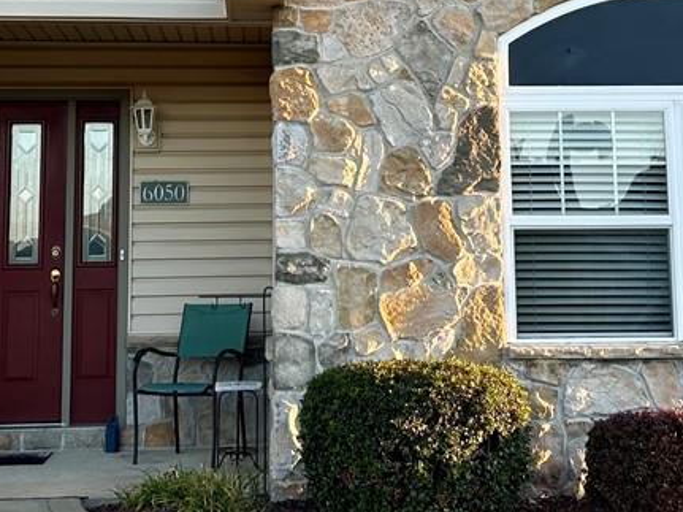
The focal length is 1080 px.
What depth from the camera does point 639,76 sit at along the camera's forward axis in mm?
5947

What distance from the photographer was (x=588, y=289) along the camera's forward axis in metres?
5.98

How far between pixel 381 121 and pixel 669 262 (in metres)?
1.77

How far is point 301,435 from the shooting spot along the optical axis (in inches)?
217

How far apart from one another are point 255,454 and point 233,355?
0.70 metres

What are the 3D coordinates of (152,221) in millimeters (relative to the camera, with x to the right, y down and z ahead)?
(-1341, -254, 7671)

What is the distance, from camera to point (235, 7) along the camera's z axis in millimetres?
5924

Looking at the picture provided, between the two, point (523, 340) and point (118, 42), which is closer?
point (523, 340)

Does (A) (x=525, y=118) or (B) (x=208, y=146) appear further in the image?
(B) (x=208, y=146)

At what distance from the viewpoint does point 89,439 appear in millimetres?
7660

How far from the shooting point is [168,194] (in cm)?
765

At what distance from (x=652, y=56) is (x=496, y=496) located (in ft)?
8.37

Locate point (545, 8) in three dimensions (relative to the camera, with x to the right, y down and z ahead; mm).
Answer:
(1138, -1373, 5887)

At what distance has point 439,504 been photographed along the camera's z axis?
516 cm

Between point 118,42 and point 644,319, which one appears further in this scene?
point 118,42

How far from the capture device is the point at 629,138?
5970 millimetres

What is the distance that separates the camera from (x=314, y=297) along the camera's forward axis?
5.79m

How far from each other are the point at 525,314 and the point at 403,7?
71.1 inches

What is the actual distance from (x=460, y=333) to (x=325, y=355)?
2.38ft

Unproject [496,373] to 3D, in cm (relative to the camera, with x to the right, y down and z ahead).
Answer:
(76, 57, 542)

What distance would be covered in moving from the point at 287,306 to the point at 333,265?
0.33 m
